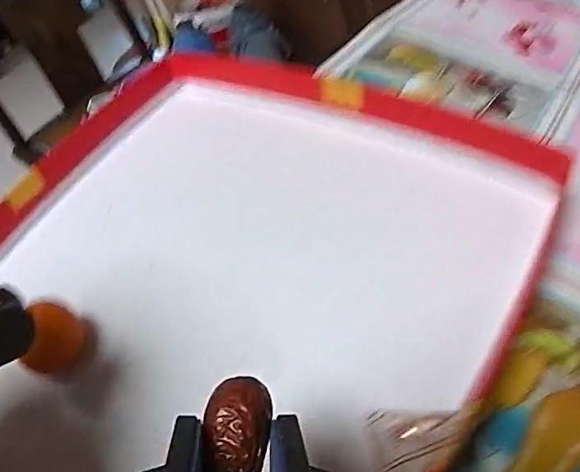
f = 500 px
- Is pixel (224,75) located more distant from the camera compared to pixel (244,192)?
- Yes.
- Is pixel (64,151) located more distant from the camera compared to pixel (484,147)?
- Yes.
- Is pixel (267,89) located more distant from the camera compared to pixel (548,460)?
- Yes.
